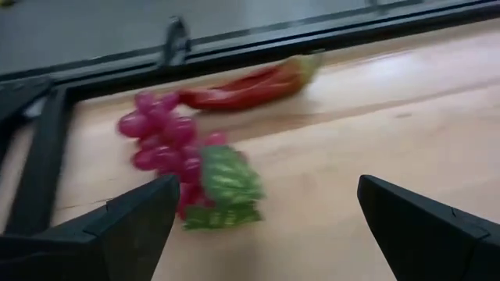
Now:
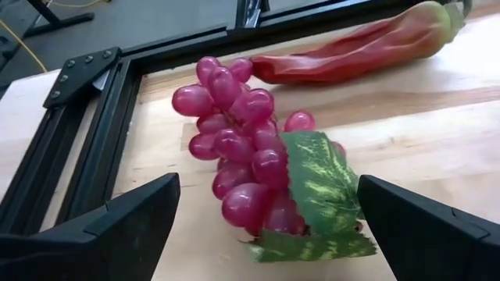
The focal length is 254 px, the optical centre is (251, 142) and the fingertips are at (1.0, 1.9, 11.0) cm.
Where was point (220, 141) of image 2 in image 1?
[156, 156]
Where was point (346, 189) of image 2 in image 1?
[244, 180]
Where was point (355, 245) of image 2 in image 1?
[247, 212]
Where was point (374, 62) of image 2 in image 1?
[266, 95]
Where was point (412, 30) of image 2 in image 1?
[288, 73]
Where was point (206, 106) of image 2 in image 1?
[144, 130]
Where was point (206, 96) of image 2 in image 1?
[144, 122]
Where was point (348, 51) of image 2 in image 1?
[249, 86]
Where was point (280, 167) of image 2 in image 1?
[202, 170]
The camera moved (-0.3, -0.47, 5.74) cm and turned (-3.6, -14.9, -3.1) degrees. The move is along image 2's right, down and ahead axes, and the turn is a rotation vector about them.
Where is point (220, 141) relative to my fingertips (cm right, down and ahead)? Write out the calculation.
In image 1: (156, 156)
Lens distortion: small
Corrected for the turn = (156, 156) rotated by (3.6, 14.9, 3.1) degrees = (226, 136)
Parallax in x = 226 − 220 = 6 px, too small to triangulate
Depth ≈ 13.1 cm
Right of the camera = (x − centre x) × depth ÷ focal length = (220 − 251) × 13.1 ÷ 254 = -1.6 cm
Down from the camera = (y − centre y) × depth ÷ focal length = (141 − 142) × 13.1 ÷ 254 = -0.1 cm
From the fingertips = (right, down, depth) − fingertips = (-1.6, -0.1, 13.1) − (1.0, 1.9, 11.0) = (-2.6, -2.0, 2.1) cm
Between the fingers? no
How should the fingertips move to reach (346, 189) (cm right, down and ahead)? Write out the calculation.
In image 1: (244, 180)
Lens distortion: small
Corrected for the turn = (244, 180) rotated by (3.6, 14.9, 3.1) degrees = (309, 166)
Parallax in x = 309 − 346 = -37 px
Pixels from centre = 309 − 251 = 58 px
Depth = (focal length × move right − pixels from centre × move ahead) ÷ parallax = (254 × (-0.3) − 58 × 5.74) ÷ (-37) = (-76.2 − 332.92) ÷ (-37) = -409.12 ÷ (-37) = 11.1 cm
Right of the camera = (x − centre x) × depth ÷ focal length = (346 − 251) × 11.1 ÷ 254 = 4.2 cm
Down from the camera = (y − centre y) × depth ÷ focal length = (189 − 142) × 11.1 ÷ 254 = 2.1 cm
From the fingertips = (right, down, depth) − fingertips = (4.2, 2.1, 11.1) − (1.0, 1.9, 11.0) = (3.2, 0.2, 0.1) cm
Between the fingers? maybe
